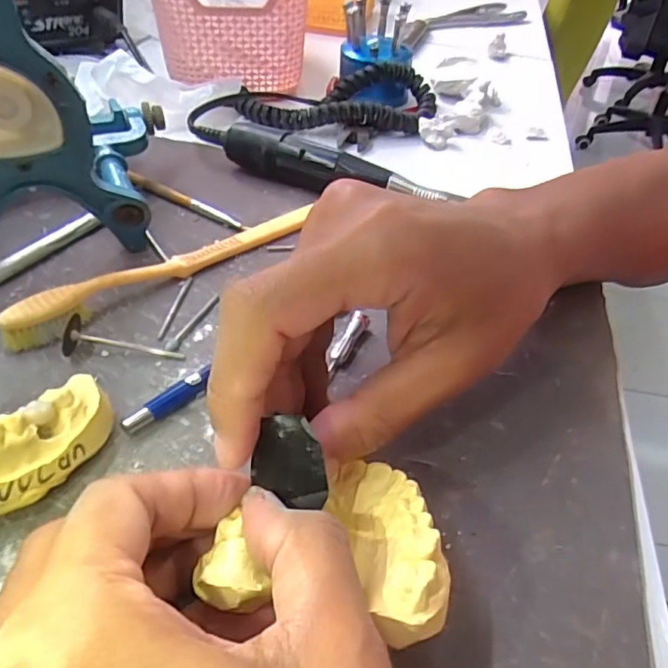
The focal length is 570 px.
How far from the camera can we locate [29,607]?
0.332 feet

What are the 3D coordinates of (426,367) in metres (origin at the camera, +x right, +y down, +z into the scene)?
(0.028, 0.010, 0.174)

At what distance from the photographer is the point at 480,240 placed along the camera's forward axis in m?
0.176

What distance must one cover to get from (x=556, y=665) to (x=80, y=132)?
26.2 cm

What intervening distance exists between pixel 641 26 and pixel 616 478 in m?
2.615

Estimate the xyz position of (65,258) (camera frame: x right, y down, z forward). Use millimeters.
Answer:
(-134, -38, 295)

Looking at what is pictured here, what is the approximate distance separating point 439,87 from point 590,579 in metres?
0.436

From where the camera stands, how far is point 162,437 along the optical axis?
0.213m

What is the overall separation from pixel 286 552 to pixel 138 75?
1.217 ft

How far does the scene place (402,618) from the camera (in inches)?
5.23

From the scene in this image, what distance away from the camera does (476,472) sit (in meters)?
0.207

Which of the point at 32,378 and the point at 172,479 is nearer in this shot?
the point at 172,479

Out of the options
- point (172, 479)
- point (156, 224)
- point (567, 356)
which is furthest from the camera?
point (156, 224)

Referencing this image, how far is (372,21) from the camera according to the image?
2.317 feet

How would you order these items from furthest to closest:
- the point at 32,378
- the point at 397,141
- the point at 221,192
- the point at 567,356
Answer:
1. the point at 397,141
2. the point at 221,192
3. the point at 567,356
4. the point at 32,378

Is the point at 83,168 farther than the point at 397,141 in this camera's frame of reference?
No

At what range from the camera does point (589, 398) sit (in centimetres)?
23.7

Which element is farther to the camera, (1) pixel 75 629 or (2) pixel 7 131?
(2) pixel 7 131

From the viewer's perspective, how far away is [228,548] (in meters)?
0.154

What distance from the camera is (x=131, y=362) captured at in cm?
24.1

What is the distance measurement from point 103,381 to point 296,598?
142 mm

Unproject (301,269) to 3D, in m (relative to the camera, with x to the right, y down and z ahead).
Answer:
(-0.008, -0.016, 0.146)

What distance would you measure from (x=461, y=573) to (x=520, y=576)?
1.9 centimetres
